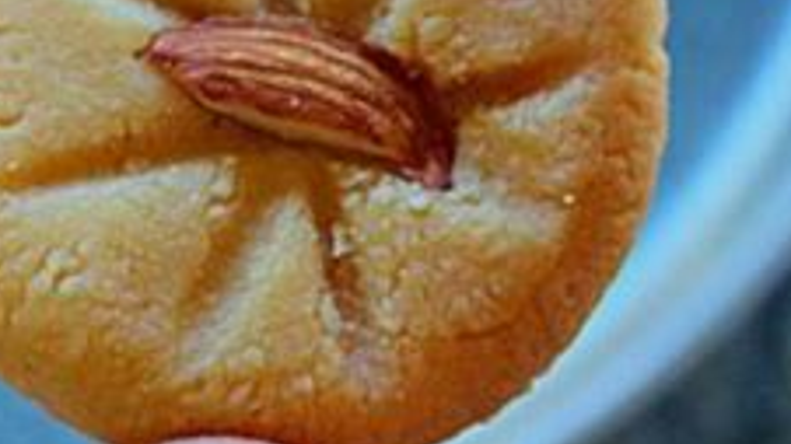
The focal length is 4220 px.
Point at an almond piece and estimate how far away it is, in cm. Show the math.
Location: (309, 92)
Endpoints: (159, 36), (449, 141)
Apparent size = sqrt((449 - 159)^2 + (141 - 36)^2) = 308 px
Actual size ≈ 2.0 cm
Depth = focal length * actual size / apparent size = 4220 * 2.0 / 308 = 27.4 cm
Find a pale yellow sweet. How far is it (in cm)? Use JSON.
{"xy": [222, 208], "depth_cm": 27.5}
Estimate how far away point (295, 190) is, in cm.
27.6
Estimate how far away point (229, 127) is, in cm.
27.4
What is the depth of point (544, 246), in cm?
27.6
